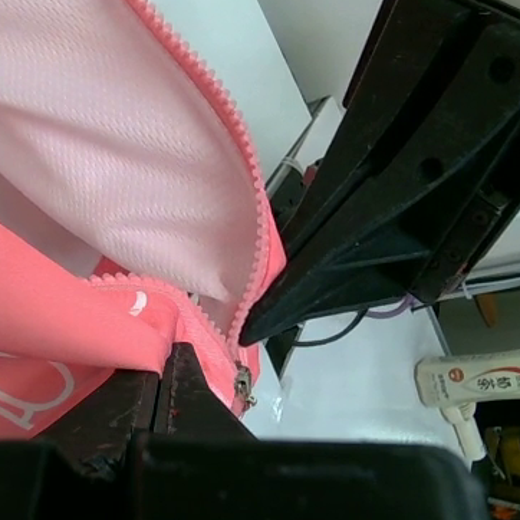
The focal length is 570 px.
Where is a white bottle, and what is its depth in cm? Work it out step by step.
Pixel: (512, 369)
Edges: (507, 350), (511, 400)
Size in pixels = √((511 − 507)² + (400 − 350)²) = 50 px
Real size ≈ 6.3 cm
Distance from the camera = focal length × real size ÷ size in pixels = 570 × 6.3 ÷ 50 = 71.8 cm
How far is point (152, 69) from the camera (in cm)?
17.4
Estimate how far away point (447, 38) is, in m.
0.170
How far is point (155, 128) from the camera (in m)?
0.182
